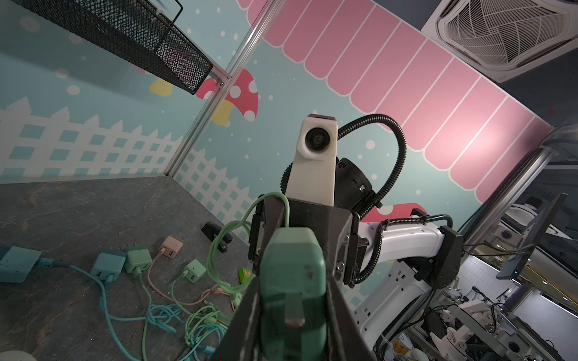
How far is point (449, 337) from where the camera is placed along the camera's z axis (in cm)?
105.8

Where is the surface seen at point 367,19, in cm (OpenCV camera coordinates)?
(27.0, -52.0, 72.0)

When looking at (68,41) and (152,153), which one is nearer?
(68,41)

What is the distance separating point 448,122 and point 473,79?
0.145 meters

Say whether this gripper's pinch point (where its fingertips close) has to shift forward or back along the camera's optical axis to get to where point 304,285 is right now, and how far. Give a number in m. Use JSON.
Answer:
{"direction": "back", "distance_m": 0.024}

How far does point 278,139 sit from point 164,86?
1.298 feet

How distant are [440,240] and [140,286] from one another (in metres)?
0.585

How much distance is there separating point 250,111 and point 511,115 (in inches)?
34.76

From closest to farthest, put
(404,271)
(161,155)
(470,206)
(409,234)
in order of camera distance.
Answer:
1. (409,234)
2. (404,271)
3. (470,206)
4. (161,155)

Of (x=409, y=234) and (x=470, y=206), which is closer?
(x=409, y=234)

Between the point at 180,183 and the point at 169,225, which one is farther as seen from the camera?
the point at 180,183

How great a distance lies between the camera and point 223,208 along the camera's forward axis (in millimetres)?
824

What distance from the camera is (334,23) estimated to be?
74.3cm

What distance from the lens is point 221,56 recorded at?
734 millimetres

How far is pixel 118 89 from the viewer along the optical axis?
0.507 meters

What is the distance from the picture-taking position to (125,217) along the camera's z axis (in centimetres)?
49.8

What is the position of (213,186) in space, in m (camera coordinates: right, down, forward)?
(-0.321, 0.042, 0.831)

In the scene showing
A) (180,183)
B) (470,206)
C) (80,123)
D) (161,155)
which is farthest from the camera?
(180,183)

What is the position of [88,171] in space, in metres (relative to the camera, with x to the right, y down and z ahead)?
(-0.562, -0.009, 0.557)

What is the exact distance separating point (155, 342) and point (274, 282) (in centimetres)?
41.2

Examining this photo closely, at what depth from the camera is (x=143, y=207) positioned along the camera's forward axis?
22.32 inches

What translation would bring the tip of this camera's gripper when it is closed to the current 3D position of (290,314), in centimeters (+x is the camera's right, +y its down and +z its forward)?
(0.0, -0.5, -2.5)

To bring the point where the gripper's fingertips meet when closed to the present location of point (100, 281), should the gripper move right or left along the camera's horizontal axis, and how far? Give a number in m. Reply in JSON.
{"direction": "left", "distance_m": 0.328}

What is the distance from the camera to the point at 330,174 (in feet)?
0.568

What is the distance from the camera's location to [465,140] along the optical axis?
66.6 cm

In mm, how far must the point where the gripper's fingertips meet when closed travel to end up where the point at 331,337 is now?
40

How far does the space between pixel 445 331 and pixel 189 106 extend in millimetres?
1656
